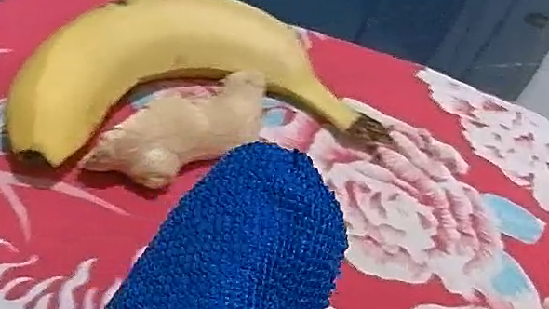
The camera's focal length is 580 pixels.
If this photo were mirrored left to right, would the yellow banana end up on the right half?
yes
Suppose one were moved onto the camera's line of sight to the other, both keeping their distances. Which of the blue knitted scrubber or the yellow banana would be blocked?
the yellow banana
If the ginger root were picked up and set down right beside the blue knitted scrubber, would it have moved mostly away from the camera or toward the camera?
toward the camera
